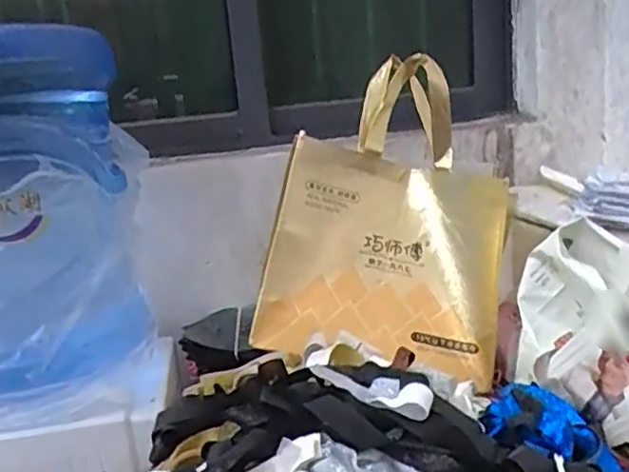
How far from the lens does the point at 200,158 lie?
3.580 ft

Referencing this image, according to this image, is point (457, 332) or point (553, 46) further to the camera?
point (553, 46)

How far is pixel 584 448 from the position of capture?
615mm

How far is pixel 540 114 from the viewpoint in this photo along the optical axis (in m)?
1.19

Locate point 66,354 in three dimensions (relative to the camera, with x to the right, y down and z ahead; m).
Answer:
(-0.258, 0.123, 0.682)

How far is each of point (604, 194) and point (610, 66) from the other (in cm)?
44.8

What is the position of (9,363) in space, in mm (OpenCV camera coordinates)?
(-310, 130, 665)

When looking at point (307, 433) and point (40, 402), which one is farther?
point (40, 402)

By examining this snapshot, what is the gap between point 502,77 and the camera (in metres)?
1.33

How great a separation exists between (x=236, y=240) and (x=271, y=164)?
0.14 meters

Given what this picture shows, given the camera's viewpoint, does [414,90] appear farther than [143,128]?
No

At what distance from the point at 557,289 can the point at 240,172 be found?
50.7cm

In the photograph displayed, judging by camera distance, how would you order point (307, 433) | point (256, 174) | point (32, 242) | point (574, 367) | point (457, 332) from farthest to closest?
point (256, 174) > point (457, 332) > point (574, 367) > point (32, 242) > point (307, 433)

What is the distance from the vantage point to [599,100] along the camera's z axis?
1230mm

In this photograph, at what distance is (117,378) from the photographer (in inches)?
28.01

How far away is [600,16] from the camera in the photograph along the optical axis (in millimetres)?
1231

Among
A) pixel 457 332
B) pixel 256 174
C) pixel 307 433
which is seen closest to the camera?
pixel 307 433

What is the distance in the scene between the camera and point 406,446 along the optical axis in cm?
54.7

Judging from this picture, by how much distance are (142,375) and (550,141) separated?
0.84 m

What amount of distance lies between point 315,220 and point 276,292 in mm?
115

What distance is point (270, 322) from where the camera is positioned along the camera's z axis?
87.1cm

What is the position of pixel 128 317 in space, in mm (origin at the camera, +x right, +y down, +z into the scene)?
(-202, 88, 714)

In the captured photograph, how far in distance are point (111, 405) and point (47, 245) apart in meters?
0.19
